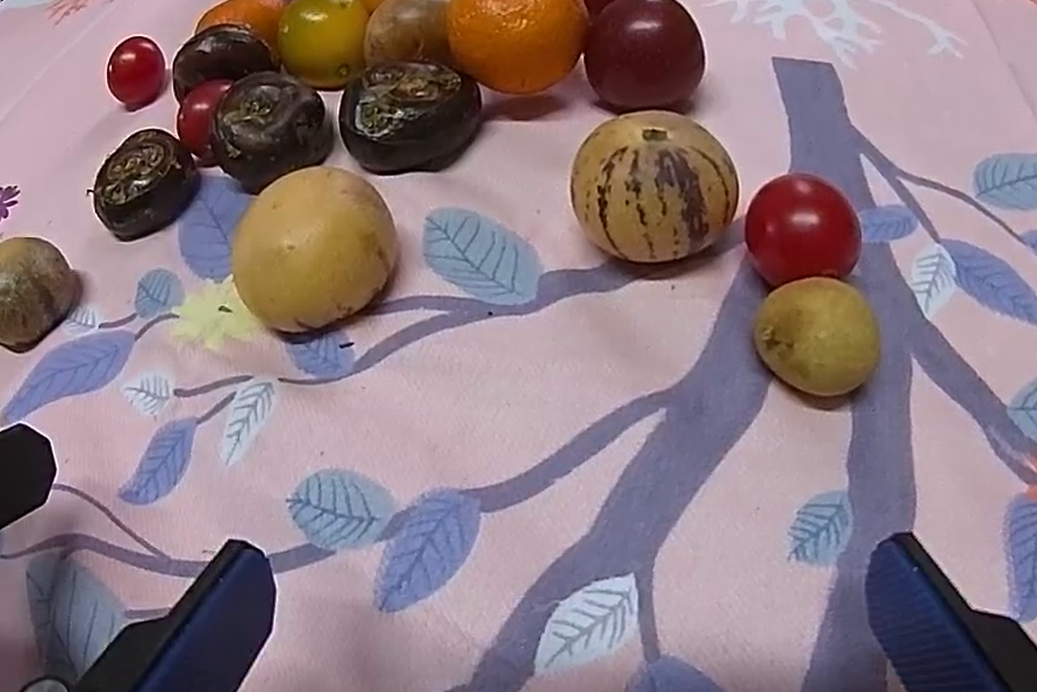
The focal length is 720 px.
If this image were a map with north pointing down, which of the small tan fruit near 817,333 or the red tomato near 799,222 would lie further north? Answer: The small tan fruit.
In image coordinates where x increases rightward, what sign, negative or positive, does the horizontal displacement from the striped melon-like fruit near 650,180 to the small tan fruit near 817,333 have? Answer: Positive.
